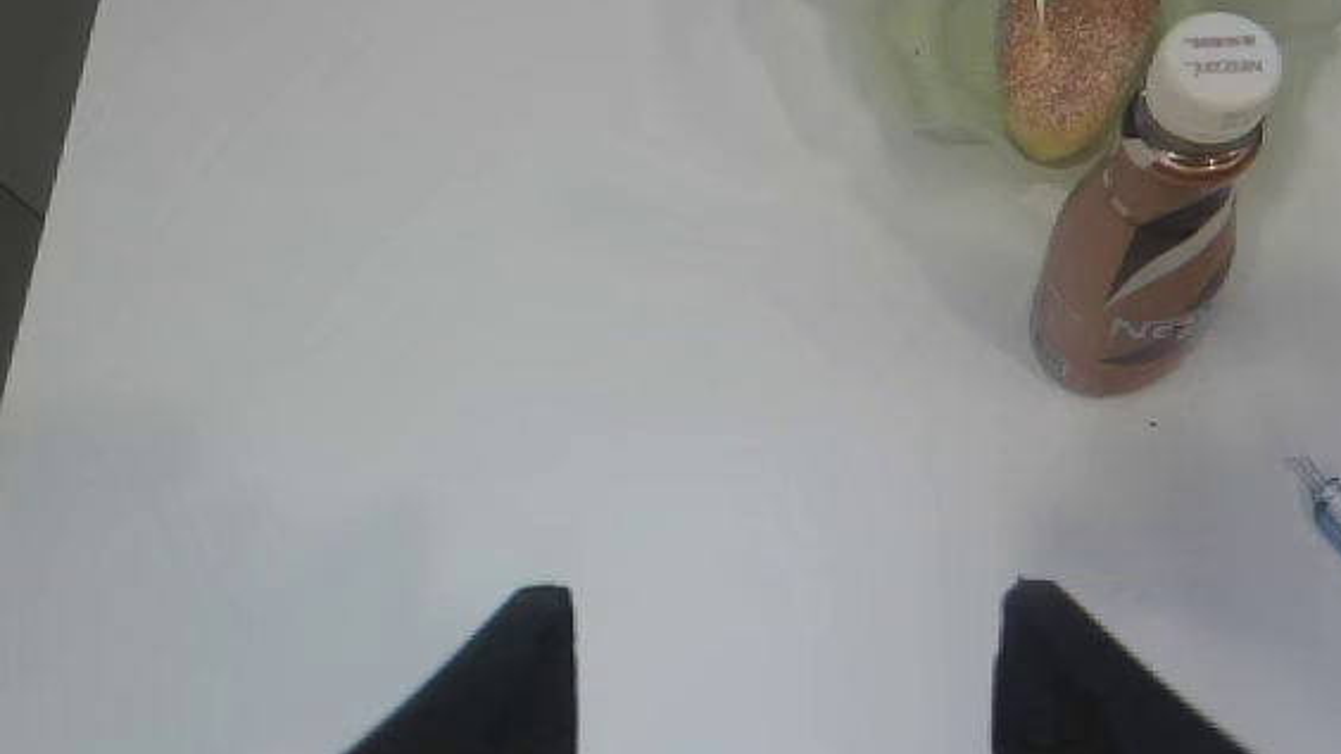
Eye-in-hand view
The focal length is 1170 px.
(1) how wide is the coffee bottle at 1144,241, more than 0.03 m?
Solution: yes
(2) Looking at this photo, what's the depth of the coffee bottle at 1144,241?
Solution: It's roughly 350 mm from the lens.
